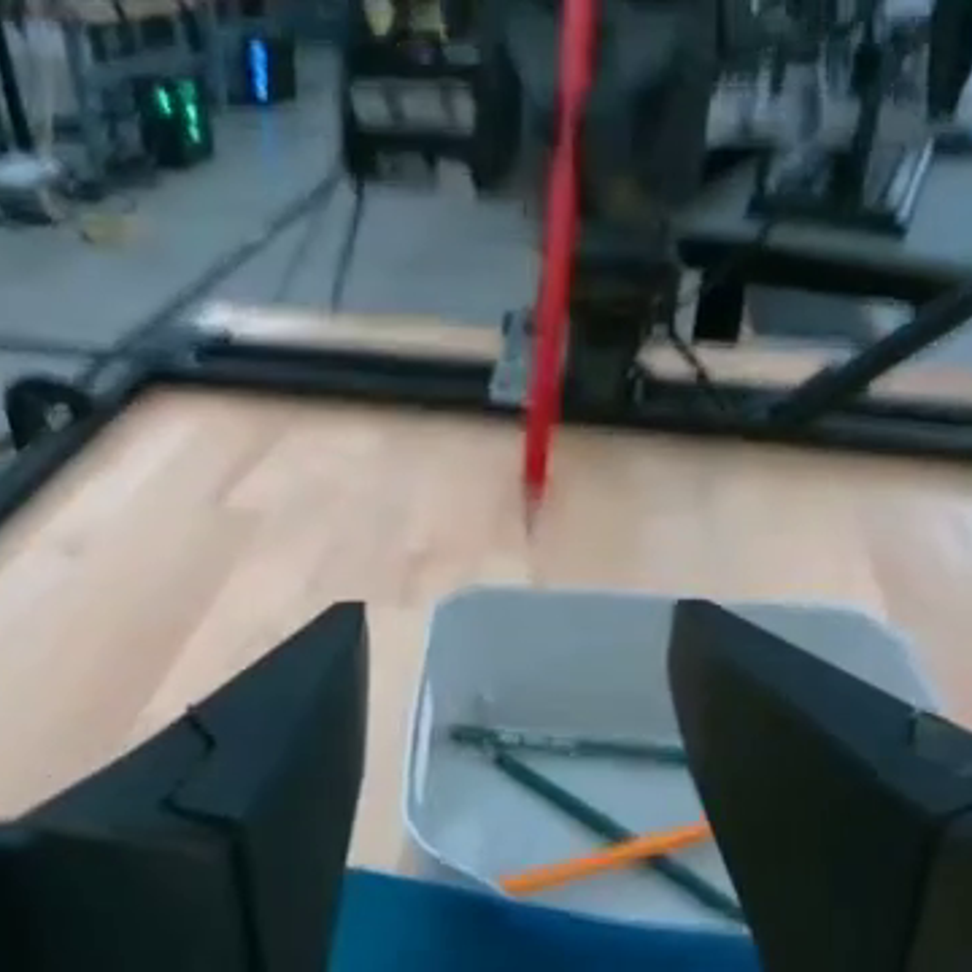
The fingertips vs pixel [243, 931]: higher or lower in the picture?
Higher
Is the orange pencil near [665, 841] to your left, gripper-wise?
No
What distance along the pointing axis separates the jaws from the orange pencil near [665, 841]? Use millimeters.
Approximately 191 millimeters
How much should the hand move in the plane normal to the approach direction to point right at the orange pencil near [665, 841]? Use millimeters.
Right: 79 millimeters, down: 200 millimeters
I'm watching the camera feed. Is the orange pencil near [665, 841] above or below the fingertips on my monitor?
Below
